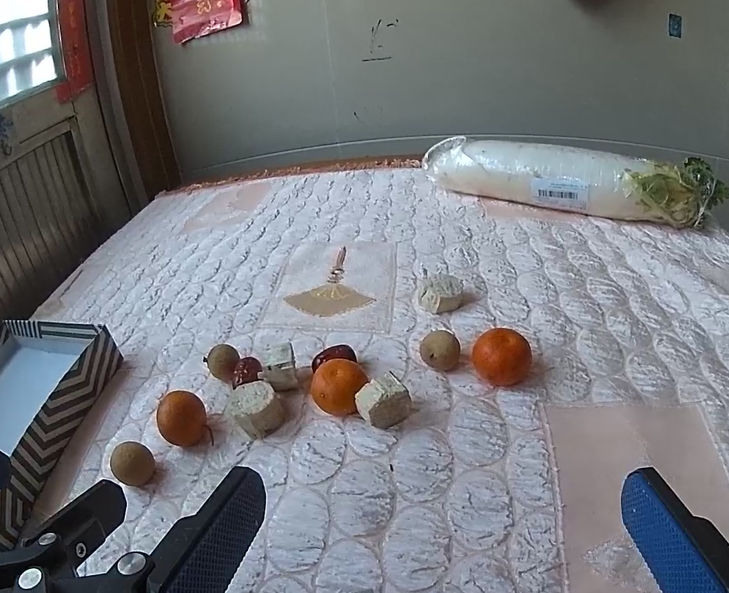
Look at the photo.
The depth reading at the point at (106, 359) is 11.5 in.
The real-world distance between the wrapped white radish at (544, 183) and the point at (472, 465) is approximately 12.3 in.
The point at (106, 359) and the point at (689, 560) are 14.2 in apart.
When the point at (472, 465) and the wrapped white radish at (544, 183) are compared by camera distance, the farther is the wrapped white radish at (544, 183).
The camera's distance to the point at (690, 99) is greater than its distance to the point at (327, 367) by 14.1 in.
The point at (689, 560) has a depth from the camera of 2.1 in.
